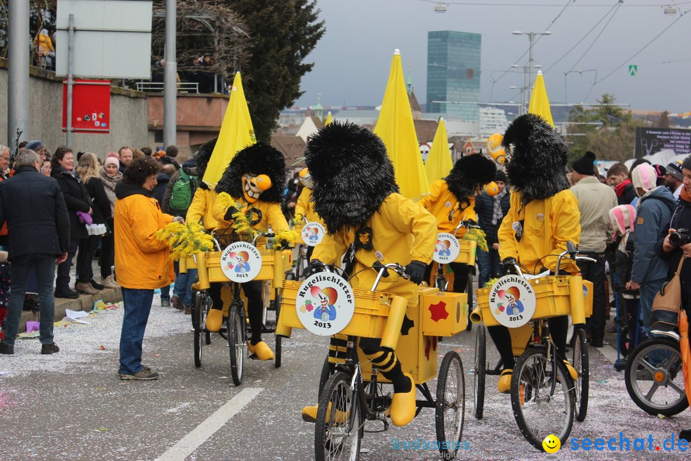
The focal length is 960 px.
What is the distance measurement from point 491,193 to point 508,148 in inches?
198

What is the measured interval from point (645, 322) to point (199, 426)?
432 cm

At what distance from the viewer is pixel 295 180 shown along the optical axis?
2325 centimetres

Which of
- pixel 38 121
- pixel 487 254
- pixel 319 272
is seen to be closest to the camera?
pixel 319 272

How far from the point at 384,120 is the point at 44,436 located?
4.05m

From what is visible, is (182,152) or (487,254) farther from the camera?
(182,152)

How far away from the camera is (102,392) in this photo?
811 centimetres

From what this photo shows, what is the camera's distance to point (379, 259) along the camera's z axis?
619 cm

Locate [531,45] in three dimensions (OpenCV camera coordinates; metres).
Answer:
(9.24, -9.18, 47.97)

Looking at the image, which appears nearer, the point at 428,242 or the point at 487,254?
the point at 428,242

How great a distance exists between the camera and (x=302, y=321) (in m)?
5.53

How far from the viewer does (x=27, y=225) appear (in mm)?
9422

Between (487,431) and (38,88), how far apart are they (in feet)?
54.4

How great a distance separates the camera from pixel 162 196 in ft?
46.7

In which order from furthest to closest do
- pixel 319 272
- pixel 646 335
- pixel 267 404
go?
pixel 646 335, pixel 267 404, pixel 319 272

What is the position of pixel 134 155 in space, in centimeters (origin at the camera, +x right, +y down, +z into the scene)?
(-329, -116, 1504)

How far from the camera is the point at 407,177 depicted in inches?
338

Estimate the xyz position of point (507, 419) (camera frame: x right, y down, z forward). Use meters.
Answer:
(1.25, 1.45, 7.41)

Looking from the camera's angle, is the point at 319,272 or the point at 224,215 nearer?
the point at 319,272

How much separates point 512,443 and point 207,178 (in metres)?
4.86

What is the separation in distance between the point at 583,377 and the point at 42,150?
319 inches

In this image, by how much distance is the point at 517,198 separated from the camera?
761 cm

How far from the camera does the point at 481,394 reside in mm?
7324
